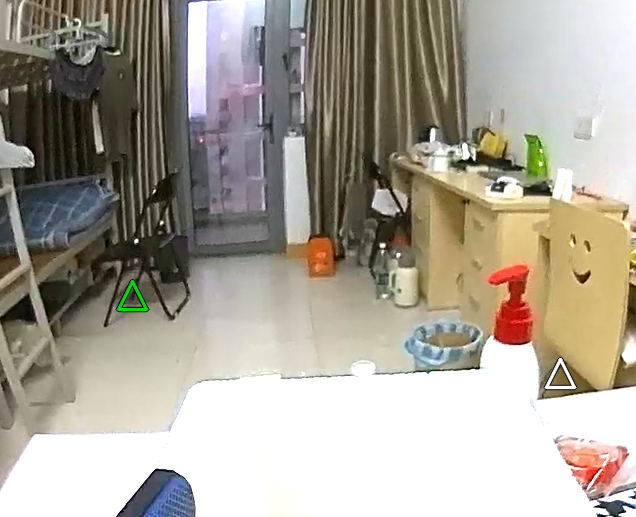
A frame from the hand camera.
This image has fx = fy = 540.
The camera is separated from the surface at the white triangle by one hundred thirty-seven centimetres.
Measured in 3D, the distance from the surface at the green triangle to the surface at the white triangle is two hundred fifty-six centimetres.
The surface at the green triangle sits three hundred sixteen centimetres from the camera.
